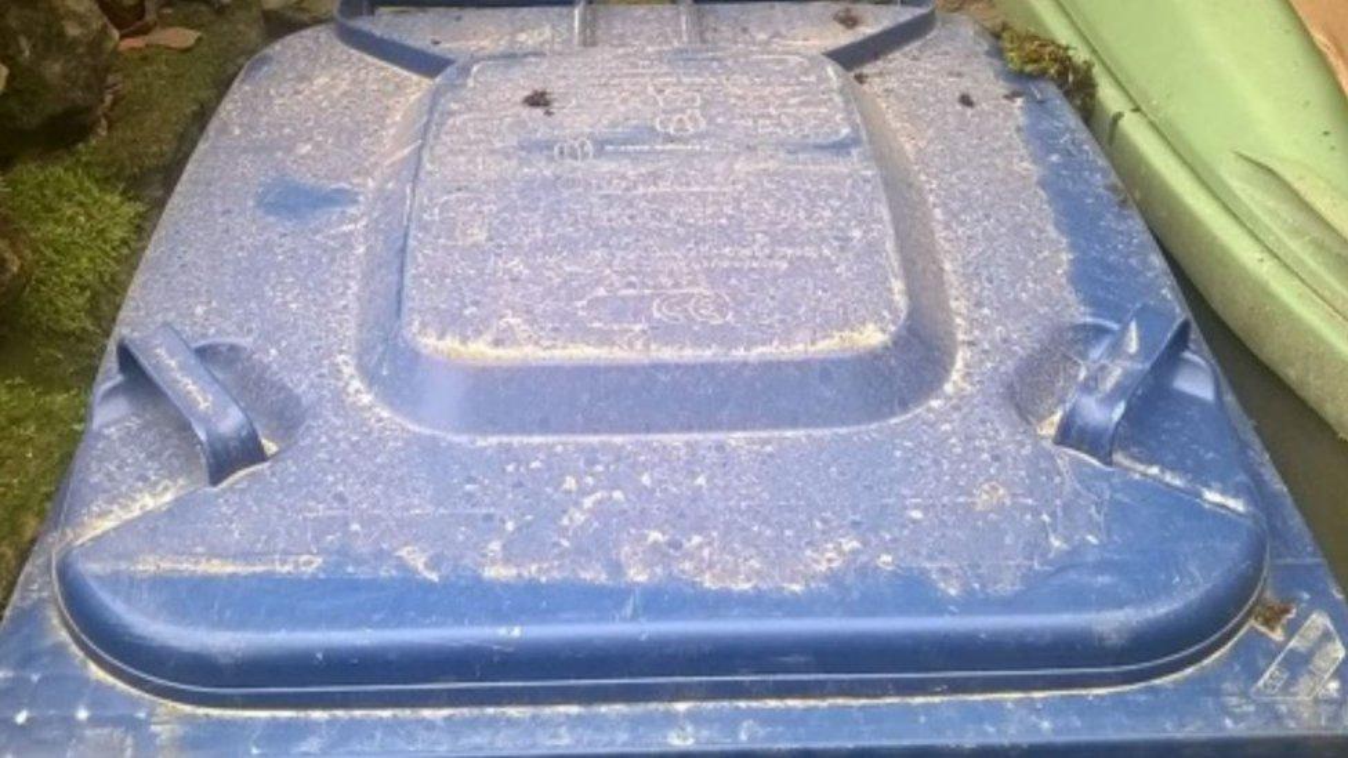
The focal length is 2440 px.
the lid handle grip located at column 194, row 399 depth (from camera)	54.2 in.
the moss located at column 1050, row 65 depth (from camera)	67.3 in.
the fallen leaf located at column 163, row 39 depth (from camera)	80.4 in.
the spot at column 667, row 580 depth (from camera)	51.3 in.
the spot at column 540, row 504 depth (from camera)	52.5 in.
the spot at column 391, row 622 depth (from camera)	50.7 in.
